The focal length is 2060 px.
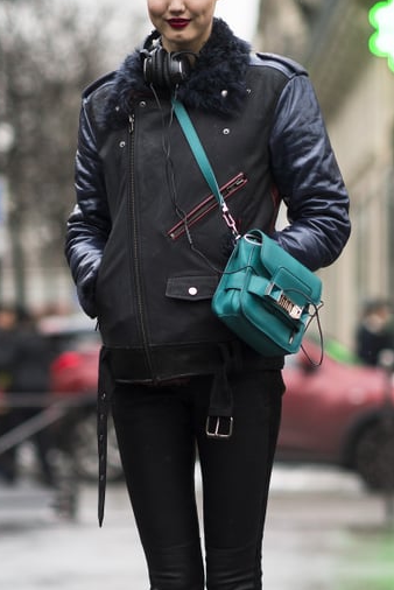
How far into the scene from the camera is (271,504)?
16.1 meters

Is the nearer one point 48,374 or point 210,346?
point 210,346

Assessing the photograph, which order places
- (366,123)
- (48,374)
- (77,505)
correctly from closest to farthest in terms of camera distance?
(77,505)
(48,374)
(366,123)

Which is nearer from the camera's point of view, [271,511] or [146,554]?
[146,554]

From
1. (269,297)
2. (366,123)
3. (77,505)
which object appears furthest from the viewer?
(366,123)

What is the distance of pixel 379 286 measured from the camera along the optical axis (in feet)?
129

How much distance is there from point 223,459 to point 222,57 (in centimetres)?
89

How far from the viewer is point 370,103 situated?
40211mm

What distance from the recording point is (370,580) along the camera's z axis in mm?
10601

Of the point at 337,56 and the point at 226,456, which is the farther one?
the point at 337,56

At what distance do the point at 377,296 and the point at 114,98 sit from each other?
3476 cm

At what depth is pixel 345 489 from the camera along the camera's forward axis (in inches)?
735

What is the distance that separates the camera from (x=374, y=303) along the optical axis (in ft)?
81.3

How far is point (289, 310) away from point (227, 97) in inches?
20.0

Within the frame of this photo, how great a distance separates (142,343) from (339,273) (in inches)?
1810

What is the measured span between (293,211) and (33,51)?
34632 mm

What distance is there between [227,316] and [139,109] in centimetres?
56

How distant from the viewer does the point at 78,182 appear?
188 inches

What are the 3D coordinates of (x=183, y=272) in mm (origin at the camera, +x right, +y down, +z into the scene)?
(-29, -49, 4491)

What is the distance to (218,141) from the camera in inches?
179

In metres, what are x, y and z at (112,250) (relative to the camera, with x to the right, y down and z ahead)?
(-0.19, -0.10, 4.57)

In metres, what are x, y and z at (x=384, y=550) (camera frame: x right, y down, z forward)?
(1.13, 1.54, 12.31)

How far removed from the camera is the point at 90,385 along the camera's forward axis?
1976 cm
